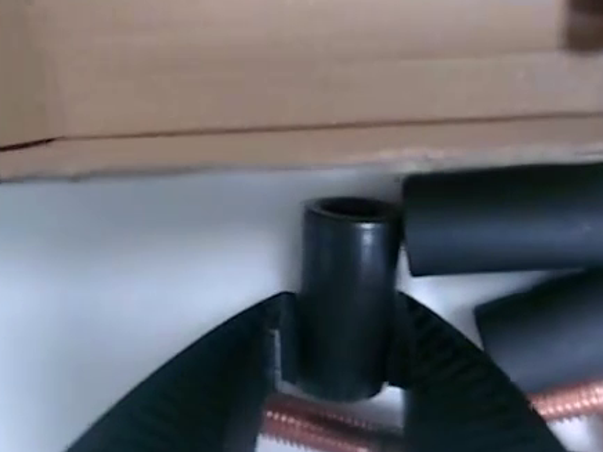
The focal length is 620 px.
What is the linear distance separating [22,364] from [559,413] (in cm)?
10.4

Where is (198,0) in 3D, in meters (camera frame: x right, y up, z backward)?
(-0.018, 0.039, -0.110)

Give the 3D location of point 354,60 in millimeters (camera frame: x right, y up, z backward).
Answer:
(9, 29, -107)

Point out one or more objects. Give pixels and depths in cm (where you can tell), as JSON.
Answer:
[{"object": "loose bolt", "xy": [322, 431], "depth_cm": 11.6}, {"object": "cardboard box", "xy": [238, 149]}]

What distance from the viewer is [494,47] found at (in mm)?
101

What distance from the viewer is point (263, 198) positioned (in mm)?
112

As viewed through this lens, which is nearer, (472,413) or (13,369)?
(472,413)

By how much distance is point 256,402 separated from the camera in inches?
4.30

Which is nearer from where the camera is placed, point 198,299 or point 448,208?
point 448,208

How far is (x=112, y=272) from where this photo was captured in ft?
0.402

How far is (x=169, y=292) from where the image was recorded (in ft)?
0.397

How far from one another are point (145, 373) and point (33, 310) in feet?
0.083

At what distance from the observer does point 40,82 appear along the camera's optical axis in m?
0.119

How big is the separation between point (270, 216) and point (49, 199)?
42mm

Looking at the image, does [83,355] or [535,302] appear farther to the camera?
[83,355]

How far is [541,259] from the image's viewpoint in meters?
0.093

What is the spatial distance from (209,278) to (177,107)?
0.032 metres

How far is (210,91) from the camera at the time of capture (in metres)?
0.114
